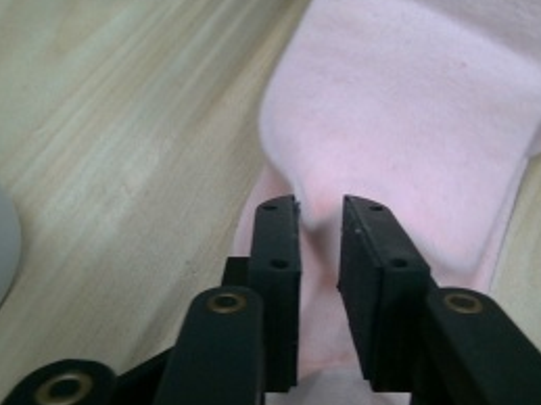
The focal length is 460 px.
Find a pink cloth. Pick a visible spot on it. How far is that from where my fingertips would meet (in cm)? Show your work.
Where the fingertips would meet: at (328, 243), depth ≈ 11.2 cm
Pink cloth: at (425, 90), depth ≈ 13.8 cm
Forward = object depth - fingertip depth = 13.8 - 11.2 = 2.6 cm
Right of the fingertips ≈ 3.2 cm
Down from the fingertips ≈ -4.6 cm
Straight-line distance = √(forward² + right² + down²) = √(2.6² + 3.2² + (-4.6)²) = 6.2 cm
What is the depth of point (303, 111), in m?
0.132
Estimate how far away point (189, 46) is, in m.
0.161
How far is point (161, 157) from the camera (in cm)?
14.6
